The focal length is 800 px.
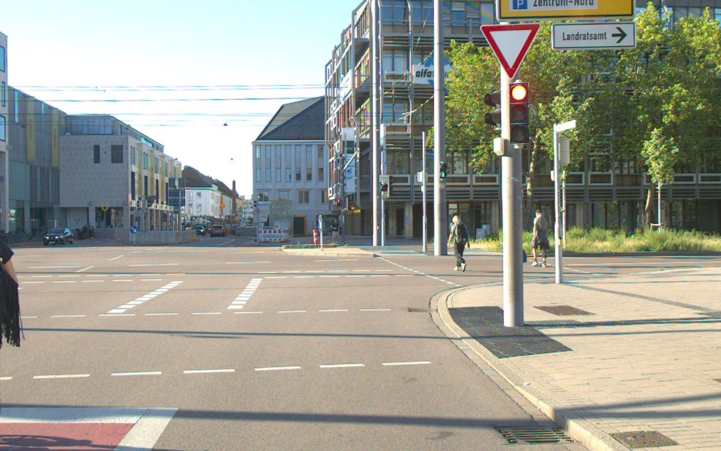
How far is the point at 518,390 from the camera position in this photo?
733cm

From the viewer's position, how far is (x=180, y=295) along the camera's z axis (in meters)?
15.8

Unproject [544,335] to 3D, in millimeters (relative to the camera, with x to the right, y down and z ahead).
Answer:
(2363, 1345, 10354)

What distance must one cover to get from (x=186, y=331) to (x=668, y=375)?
605 cm

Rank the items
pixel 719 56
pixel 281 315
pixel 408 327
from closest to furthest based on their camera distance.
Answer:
pixel 408 327, pixel 281 315, pixel 719 56

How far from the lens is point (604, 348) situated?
29.9 feet

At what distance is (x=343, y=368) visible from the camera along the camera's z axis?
816cm

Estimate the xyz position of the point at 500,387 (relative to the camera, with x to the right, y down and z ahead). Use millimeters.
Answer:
(1284, 1412, 7383)

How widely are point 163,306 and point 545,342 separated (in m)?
6.83

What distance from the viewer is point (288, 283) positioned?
1883cm

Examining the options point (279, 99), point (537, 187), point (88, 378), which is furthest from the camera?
point (537, 187)

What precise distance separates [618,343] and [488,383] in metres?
2.63

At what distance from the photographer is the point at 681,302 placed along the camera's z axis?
13748 mm

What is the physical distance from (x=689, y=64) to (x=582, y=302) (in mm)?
49037

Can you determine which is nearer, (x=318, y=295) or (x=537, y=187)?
(x=318, y=295)

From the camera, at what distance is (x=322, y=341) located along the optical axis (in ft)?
32.6

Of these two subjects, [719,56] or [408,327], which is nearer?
[408,327]

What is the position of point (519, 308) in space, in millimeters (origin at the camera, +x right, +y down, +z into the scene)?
(2622, 1302, 13301)

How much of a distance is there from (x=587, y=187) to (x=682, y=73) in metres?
12.5

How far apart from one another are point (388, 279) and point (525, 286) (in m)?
3.78

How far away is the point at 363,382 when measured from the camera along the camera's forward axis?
7527 mm

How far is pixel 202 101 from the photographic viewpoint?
36313 millimetres

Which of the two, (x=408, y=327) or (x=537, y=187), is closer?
(x=408, y=327)
